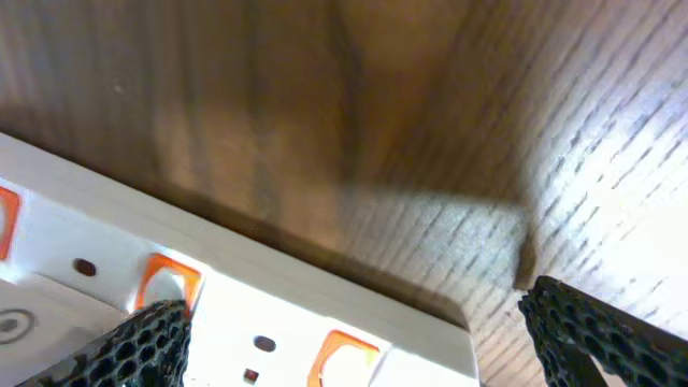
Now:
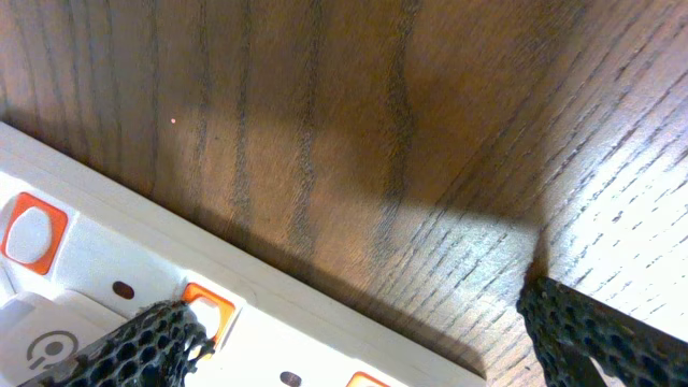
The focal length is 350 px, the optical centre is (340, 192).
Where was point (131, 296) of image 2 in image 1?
[93, 272]
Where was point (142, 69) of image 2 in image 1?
[79, 36]
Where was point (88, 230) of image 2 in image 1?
[45, 211]
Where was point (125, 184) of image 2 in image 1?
[82, 164]
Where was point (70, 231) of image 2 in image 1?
[24, 212]
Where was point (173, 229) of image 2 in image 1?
[134, 203]
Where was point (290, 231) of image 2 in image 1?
[253, 195]
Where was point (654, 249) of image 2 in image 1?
[616, 171]
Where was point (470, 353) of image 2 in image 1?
[449, 303]
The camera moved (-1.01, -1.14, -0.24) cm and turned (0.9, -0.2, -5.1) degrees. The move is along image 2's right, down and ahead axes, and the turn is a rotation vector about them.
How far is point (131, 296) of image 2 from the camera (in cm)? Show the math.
In image 1: (93, 272)
Lens distortion: small
Corrected for the turn = (93, 272) rotated by (-0.9, 0.2, 5.1) degrees = (88, 255)
Parallax in x = 88 - 131 = -43 px
Pixels from centre = 88 - 340 = -252 px
Depth = (focal length * move right - pixels from centre * move ahead) / parallax = (350 * (-1.01) - (-252) * (-0.24)) / (-43) = (-353.5 - 60.48) / (-43) = -413.98 / (-43) = 9.6 cm
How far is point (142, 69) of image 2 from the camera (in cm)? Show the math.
In image 1: (79, 36)
Lens distortion: small
Corrected for the turn = (79, 36) rotated by (-0.9, 0.2, 5.1) degrees = (97, 21)
Parallax in y = 21 - 69 = -48 px
Pixels from centre = 21 - 192 = -171 px
Depth = (focal length * move down - pixels from centre * move ahead) / parallax = (350 * (-1.14) - (-171) * (-0.24)) / (-48) = (-399 - 41.04) / (-48) = -440.04 / (-48) = 9.2 cm
